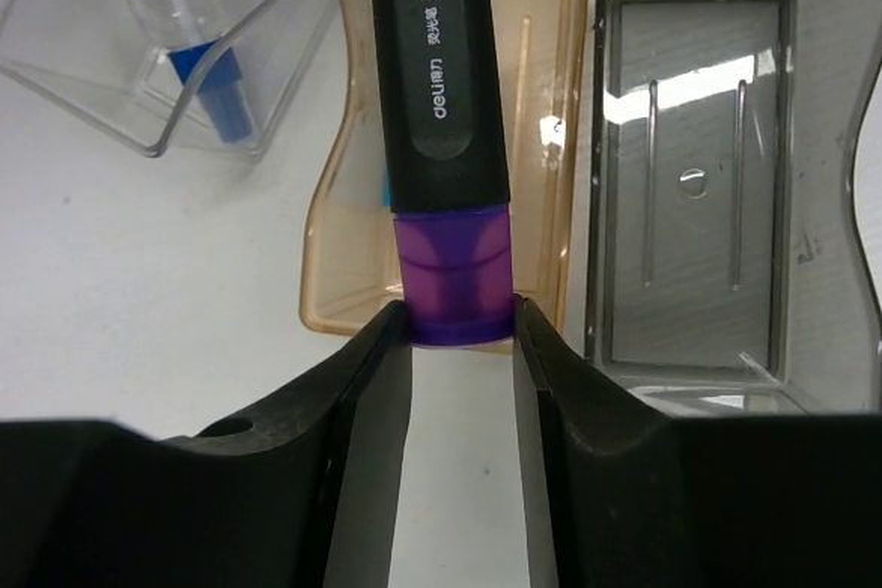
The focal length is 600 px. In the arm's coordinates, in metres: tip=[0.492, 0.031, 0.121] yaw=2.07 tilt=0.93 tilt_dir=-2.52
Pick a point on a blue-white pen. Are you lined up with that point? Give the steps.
Blue-white pen: pixel (188, 27)
Spot straight below the gripper: (463, 311)
Error right in the image ≈ -0.111 m
Error up in the image ≈ 0.098 m
Image right, in the arm's axes = (cos(yaw), sin(yaw)) = (cos(2.07), sin(2.07)) = (-0.479, 0.878)
Image up, in the arm's axes = (-sin(yaw), cos(yaw)) = (-0.878, -0.479)
Move = error right × image right + error up × image up = -0.111 × (-0.479, 0.878) + 0.098 × (-0.878, -0.479) = (-0.033, -0.144) m
New position = tip + move = (0.492, 0.031) + (-0.033, -0.144) = (0.459, -0.113) m
Length of the move = √((-0.033)² + (-0.144)²) = 0.148 m
Lined up (within 0.02 m)? 0.148 ≥ 0.02, so no
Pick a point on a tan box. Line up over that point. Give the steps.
Tan box: pixel (334, 253)
Spot straight below the gripper: (463, 311)
Error right in the image ≈ -0.052 m
Error up in the image ≈ 0.016 m
Image right, in the arm's axes = (cos(yaw), sin(yaw)) = (cos(2.07), sin(2.07)) = (-0.479, 0.878)
Image up, in the arm's axes = (-sin(yaw), cos(yaw)) = (-0.878, -0.479)
Move = error right × image right + error up × image up = -0.052 × (-0.479, 0.878) + 0.016 × (-0.878, -0.479) = (0.011, -0.053) m
New position = tip + move = (0.492, 0.031) + (0.011, -0.053) = (0.503, -0.022) m
Length of the move = √(0.011² + (-0.053)²) = 0.054 m
Already lined up (within 0.02 m)? 0.054 ≥ 0.02, so no
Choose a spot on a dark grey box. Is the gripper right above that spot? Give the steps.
Dark grey box: pixel (715, 170)
Spot straight below the gripper: (463, 311)
Error right in the image ≈ 0.079 m
Error up in the image ≈ 0.046 m
Image right, in the arm's axes = (cos(yaw), sin(yaw)) = (cos(2.07), sin(2.07)) = (-0.479, 0.878)
Image up, in the arm's axes = (-sin(yaw), cos(yaw)) = (-0.878, -0.479)
Move = error right × image right + error up × image up = 0.079 × (-0.479, 0.878) + 0.046 × (-0.878, -0.479) = (-0.078, 0.047) m
New position = tip + move = (0.492, 0.031) + (-0.078, 0.047) = (0.414, 0.078) m
Length of the move = √((-0.078)² + 0.047²) = 0.091 m
Lined up (within 0.02 m)? 0.091 ≥ 0.02, so no
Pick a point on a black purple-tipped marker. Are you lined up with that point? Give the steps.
Black purple-tipped marker: pixel (438, 36)
Spot straight below the gripper: (463, 311)
Error right in the image ≈ -0.002 m
Error up in the image ≈ 0.064 m
Image right, in the arm's axes = (cos(yaw), sin(yaw)) = (cos(2.07), sin(2.07)) = (-0.479, 0.878)
Image up, in the arm's axes = (-sin(yaw), cos(yaw)) = (-0.878, -0.479)
Move = error right × image right + error up × image up = -0.002 × (-0.479, 0.878) + 0.064 × (-0.878, -0.479) = (-0.055, -0.032) m
New position = tip + move = (0.492, 0.031) + (-0.055, -0.032) = (0.437, -0.001) m
Length of the move = √((-0.055)² + (-0.032)²) = 0.064 m
Lined up (within 0.02 m)? 0.064 ≥ 0.02, so no
